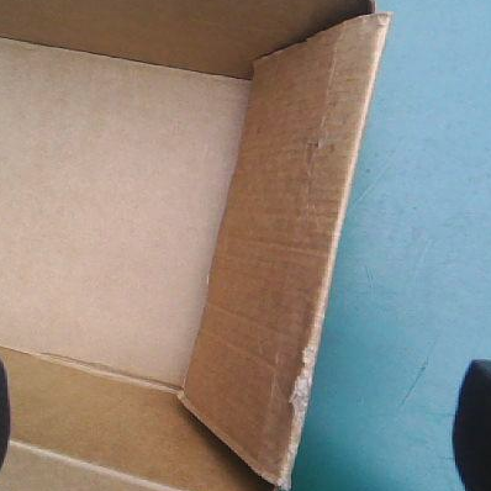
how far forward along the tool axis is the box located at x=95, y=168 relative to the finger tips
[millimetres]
around 230 millimetres
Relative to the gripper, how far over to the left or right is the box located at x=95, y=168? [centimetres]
7.6 centimetres to the left
